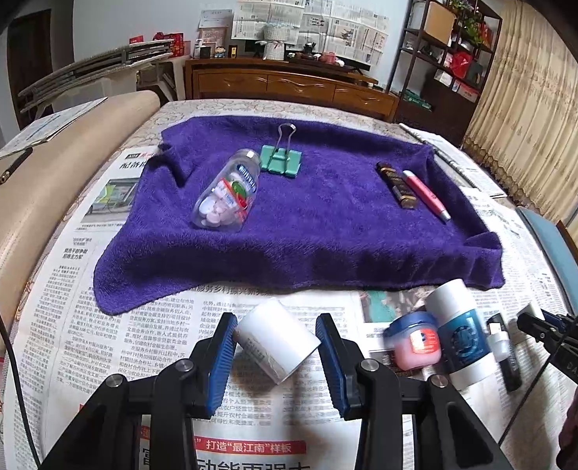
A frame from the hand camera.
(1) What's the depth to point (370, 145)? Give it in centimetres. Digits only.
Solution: 30.6
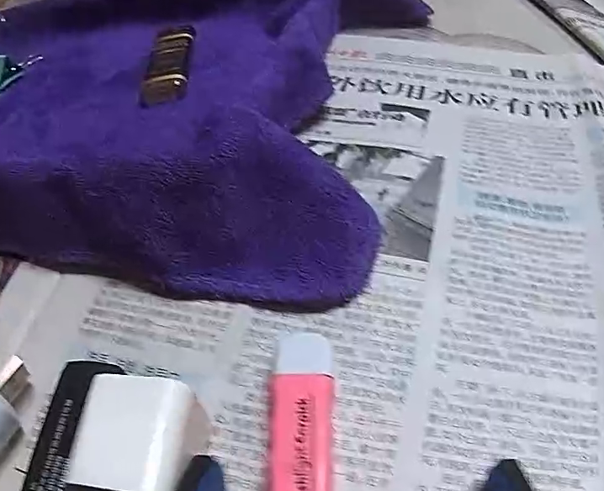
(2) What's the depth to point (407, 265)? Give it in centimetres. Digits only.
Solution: 16.3
